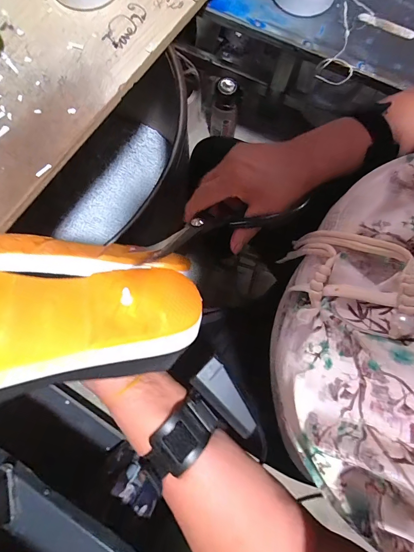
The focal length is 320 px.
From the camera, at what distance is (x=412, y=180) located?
0.720 ft

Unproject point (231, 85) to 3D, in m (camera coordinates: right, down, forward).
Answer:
(0.068, -0.528, 0.802)

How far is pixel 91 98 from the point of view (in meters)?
0.384

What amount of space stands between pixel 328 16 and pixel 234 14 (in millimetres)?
149

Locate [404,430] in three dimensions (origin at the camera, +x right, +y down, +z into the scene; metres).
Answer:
(0.097, 0.074, 0.169)

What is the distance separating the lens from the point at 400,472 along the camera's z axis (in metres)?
0.156

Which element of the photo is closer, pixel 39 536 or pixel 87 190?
pixel 39 536

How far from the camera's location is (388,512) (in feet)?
0.555

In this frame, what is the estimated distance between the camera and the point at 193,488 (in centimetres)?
26.4

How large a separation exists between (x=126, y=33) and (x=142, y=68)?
0.053m

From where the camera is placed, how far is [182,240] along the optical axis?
0.283 metres

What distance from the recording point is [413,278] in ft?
0.628

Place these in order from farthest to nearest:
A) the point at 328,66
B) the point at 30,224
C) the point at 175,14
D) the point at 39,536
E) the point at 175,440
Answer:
the point at 30,224 > the point at 39,536 > the point at 328,66 > the point at 175,14 > the point at 175,440

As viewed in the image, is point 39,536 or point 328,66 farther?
point 39,536

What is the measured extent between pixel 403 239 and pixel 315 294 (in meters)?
0.070

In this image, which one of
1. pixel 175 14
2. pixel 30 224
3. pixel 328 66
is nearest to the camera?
pixel 175 14

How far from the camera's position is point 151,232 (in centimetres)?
63.3

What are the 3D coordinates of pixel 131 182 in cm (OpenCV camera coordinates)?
(-21.5, -27.2, 87.2)

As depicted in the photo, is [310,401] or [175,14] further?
[175,14]

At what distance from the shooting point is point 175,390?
0.296m

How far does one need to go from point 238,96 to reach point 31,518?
100.1cm

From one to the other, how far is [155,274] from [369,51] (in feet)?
1.584

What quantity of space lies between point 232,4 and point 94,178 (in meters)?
0.570
